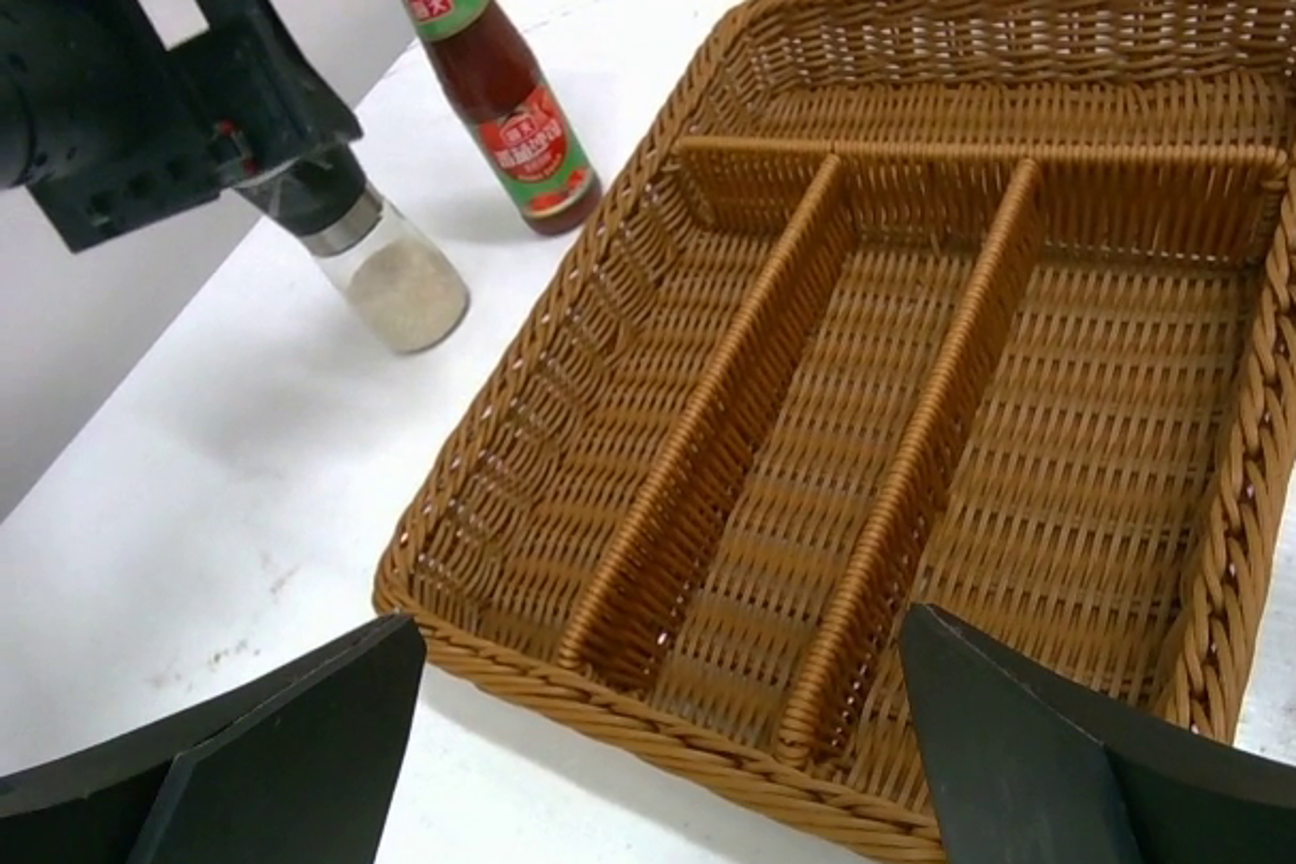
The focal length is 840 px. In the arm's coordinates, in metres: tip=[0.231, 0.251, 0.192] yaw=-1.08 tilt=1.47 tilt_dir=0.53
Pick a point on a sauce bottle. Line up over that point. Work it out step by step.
Sauce bottle: pixel (485, 65)
Spot straight below the gripper: (812, 797)
Error right in the picture ≈ -0.119 m
Error up in the picture ≈ 0.361 m
Picture right, in the arm's axes = (cos(yaw), sin(yaw)) = (cos(-1.08), sin(-1.08)) = (0.471, -0.882)
Picture up, in the arm's axes = (-sin(yaw), cos(yaw)) = (0.882, 0.471)
Move = error right * picture right + error up * picture up = -0.119 * (0.471, -0.882) + 0.361 * (0.882, 0.471) = (0.262, 0.275) m
Target = tip + move = (0.231, 0.251) + (0.262, 0.275) = (0.493, 0.526) m
Length of the move = sqrt(0.262^2 + 0.275^2) = 0.380 m
Lined up already (within 0.02 m)? 0.380 >= 0.02, so no
